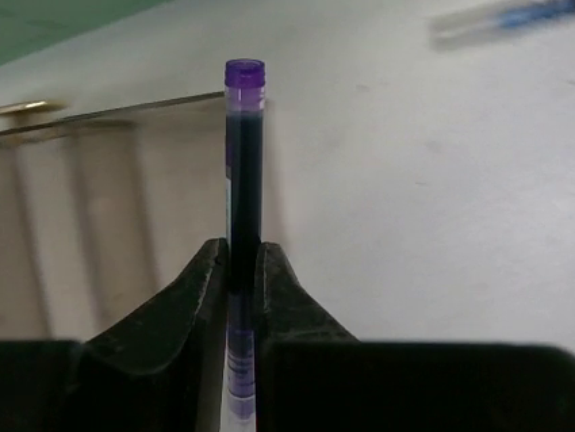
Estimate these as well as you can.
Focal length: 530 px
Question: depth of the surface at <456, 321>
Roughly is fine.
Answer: 28cm

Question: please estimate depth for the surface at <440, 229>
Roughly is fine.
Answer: 27cm

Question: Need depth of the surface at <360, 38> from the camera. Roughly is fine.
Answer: 27cm

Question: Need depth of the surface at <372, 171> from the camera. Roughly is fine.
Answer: 28cm

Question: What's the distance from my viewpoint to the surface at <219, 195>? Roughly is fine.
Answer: 30cm

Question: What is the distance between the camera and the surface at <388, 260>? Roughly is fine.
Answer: 28cm

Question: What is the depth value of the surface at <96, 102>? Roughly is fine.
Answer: 31cm

